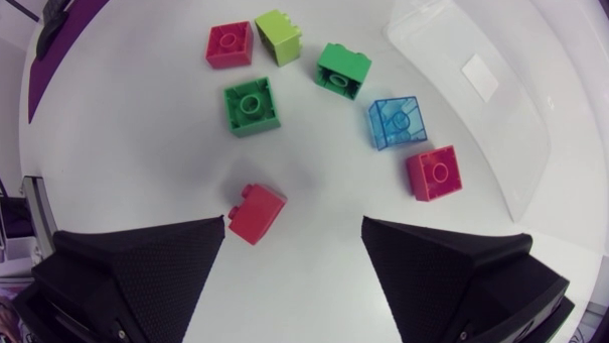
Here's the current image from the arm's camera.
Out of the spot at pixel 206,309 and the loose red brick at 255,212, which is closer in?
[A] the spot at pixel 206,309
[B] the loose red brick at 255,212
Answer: [B] the loose red brick at 255,212
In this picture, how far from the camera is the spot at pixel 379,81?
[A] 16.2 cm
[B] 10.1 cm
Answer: [A] 16.2 cm
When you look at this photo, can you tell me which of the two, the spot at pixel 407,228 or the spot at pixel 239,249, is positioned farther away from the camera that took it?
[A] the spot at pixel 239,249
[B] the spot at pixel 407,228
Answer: [A] the spot at pixel 239,249
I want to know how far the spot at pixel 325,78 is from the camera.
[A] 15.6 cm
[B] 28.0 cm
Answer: [A] 15.6 cm
